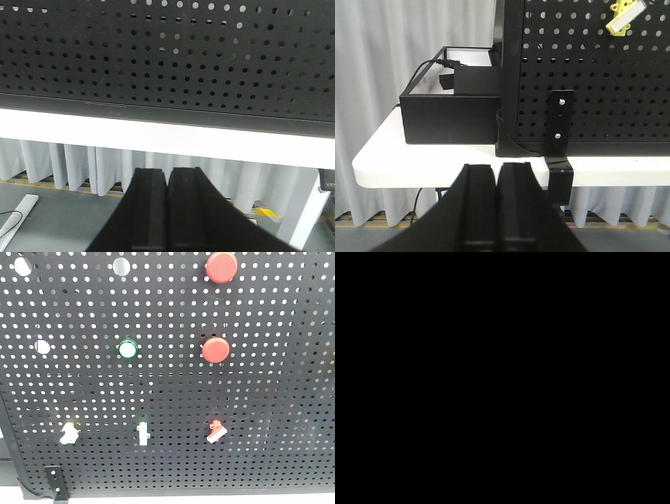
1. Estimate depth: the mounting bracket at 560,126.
0.330 m.
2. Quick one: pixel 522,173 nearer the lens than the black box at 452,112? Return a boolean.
True
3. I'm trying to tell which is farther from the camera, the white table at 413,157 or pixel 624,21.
The white table at 413,157.
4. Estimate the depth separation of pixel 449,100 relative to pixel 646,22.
0.059 m.
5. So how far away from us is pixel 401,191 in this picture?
1.265 m.
